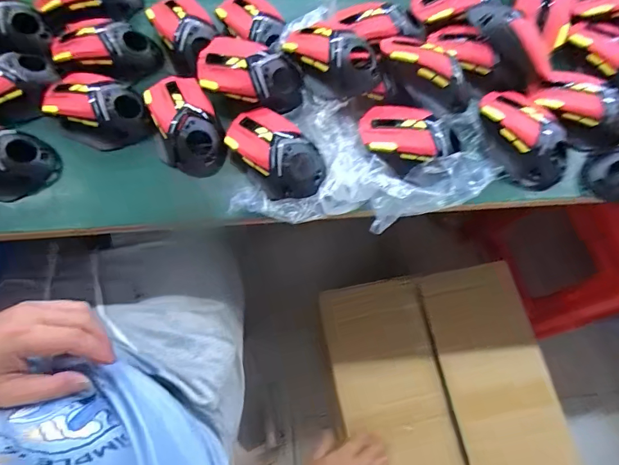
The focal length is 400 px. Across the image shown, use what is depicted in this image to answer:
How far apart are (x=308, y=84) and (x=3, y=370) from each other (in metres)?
0.39

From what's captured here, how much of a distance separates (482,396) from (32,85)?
30.89 inches

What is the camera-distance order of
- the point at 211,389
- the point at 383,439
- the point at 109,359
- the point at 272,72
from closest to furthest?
1. the point at 109,359
2. the point at 272,72
3. the point at 211,389
4. the point at 383,439

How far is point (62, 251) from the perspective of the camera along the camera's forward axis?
1.864 feet

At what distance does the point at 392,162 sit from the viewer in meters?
0.41

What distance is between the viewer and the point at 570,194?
1.430 feet

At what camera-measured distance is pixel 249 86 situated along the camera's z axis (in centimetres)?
41.8

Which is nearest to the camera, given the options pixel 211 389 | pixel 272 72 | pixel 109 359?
pixel 109 359

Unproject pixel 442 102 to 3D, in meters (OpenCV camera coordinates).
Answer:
(0.147, -0.144, 0.437)

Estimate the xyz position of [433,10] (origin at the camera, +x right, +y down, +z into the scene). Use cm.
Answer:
(14.7, -26.4, 47.0)

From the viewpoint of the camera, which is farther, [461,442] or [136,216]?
[461,442]

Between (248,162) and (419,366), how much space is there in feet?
1.60

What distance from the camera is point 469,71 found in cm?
44.4

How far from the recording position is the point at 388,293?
0.72 m

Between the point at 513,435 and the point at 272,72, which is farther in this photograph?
the point at 513,435

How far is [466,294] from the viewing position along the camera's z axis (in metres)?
0.73

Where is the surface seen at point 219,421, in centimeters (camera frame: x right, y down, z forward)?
(-10.9, 22.8, 47.8)

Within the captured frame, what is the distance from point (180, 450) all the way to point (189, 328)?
0.516 ft

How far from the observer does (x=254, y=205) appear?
40.7 centimetres

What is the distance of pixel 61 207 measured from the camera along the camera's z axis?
0.43m

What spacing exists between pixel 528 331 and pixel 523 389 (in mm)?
98

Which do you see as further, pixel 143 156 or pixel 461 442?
pixel 461 442

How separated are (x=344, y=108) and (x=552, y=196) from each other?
0.824ft
